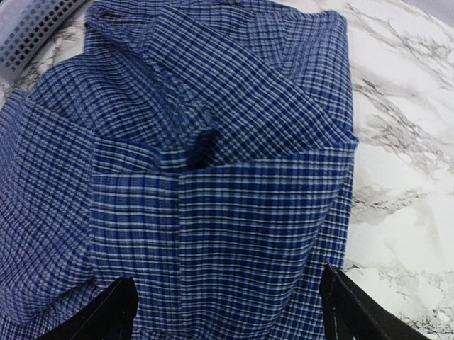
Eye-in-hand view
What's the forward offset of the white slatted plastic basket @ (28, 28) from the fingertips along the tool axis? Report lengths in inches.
9 inches
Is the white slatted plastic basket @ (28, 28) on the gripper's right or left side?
left
